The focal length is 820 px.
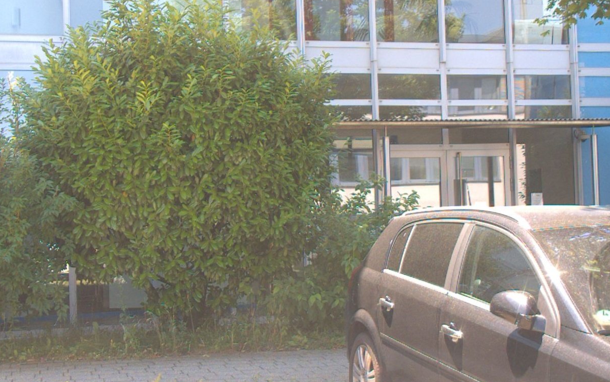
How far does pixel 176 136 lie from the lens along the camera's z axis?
811cm

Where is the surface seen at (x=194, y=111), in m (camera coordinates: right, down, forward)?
(-1.08, -0.74, 7.96)

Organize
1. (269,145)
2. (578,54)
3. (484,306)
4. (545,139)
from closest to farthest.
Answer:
(484,306) → (269,145) → (578,54) → (545,139)

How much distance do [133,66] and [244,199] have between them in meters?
1.75

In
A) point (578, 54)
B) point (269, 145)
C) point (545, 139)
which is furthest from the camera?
point (545, 139)

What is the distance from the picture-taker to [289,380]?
22.4ft

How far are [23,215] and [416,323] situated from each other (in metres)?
4.27

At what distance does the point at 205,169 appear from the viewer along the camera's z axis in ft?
26.7

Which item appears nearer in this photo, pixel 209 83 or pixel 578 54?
pixel 209 83

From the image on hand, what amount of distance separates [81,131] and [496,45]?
11077 mm

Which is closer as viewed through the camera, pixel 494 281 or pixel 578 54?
pixel 494 281

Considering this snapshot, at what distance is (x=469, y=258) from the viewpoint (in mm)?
4650

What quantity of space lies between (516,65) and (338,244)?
21.6 feet

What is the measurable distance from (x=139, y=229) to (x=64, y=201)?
3.02ft

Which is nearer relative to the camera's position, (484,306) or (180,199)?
(484,306)

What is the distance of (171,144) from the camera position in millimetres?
7909

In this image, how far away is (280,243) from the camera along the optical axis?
864 centimetres

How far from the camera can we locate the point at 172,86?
8.20 m

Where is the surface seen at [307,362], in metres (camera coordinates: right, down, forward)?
(0.02, 1.56, 7.82)

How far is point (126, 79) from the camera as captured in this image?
334 inches

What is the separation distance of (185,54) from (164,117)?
0.92m

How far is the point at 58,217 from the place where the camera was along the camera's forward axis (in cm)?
755

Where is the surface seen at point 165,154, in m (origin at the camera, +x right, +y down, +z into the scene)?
(-1.37, -0.34, 7.97)
